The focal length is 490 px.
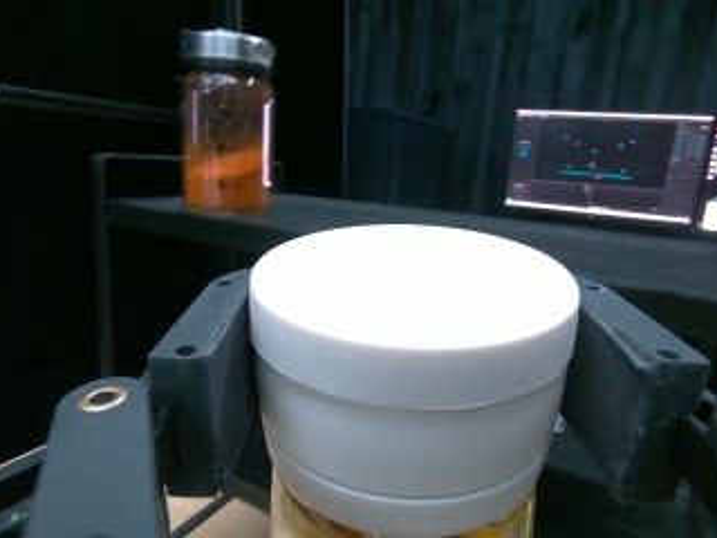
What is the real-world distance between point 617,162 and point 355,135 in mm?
1007

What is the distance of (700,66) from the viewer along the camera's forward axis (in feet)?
6.056

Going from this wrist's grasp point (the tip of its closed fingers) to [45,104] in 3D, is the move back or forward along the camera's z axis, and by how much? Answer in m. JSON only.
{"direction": "forward", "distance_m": 0.984}

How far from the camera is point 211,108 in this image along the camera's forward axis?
302 millimetres

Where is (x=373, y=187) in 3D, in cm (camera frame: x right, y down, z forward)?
(5.4, -30.0, 179.2)

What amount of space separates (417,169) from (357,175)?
12.73 inches

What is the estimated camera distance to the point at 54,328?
3.926ft

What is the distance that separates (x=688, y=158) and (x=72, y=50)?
1976 mm

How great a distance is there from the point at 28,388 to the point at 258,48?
1186 millimetres

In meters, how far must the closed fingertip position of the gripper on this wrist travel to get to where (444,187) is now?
2.313

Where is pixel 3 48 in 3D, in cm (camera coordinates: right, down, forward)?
(-76.3, -47.5, 104.1)

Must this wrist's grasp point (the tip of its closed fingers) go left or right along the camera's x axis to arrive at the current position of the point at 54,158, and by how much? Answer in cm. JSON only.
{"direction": "left", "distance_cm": 72.4}

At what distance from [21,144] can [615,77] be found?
210.2 centimetres

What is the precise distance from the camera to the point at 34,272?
1.141 metres

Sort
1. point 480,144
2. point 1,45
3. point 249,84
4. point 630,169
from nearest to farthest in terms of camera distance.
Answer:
point 249,84 → point 1,45 → point 630,169 → point 480,144

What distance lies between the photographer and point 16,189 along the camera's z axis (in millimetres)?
1081

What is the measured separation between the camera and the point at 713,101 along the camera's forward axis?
1.834 meters

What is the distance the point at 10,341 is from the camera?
1107 millimetres

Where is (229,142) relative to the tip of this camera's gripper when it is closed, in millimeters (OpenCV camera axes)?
(-91, -87, 198)

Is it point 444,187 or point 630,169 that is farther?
point 444,187

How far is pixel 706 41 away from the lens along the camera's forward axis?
5.995ft

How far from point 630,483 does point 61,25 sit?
1439 millimetres

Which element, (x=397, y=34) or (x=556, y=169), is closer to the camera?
(x=556, y=169)

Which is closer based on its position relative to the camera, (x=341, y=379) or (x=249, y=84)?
(x=341, y=379)

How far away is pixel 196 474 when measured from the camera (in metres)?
0.072

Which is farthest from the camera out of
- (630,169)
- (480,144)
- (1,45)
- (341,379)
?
(480,144)

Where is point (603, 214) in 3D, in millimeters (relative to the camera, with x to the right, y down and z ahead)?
(956, -214, 1889)
